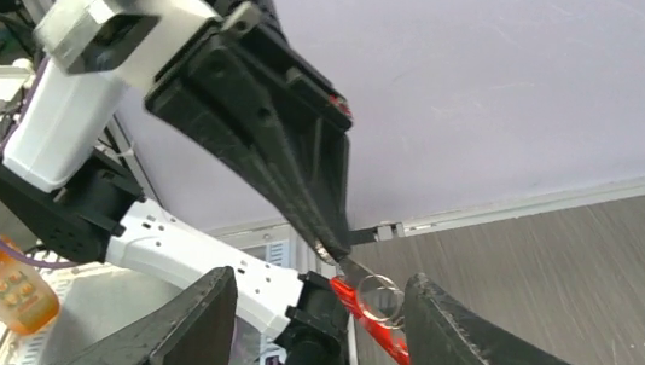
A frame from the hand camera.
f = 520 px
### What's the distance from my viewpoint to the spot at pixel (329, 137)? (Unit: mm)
I'd estimate 301 mm.

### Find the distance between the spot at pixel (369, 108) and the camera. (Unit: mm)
I'd estimate 765 mm.

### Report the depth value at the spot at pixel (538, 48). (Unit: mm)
716 mm.

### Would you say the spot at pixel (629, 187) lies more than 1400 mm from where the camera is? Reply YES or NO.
NO.

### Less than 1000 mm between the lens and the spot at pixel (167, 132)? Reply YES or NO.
YES.

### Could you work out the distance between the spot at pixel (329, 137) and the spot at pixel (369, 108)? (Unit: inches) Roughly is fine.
I get 19 in.

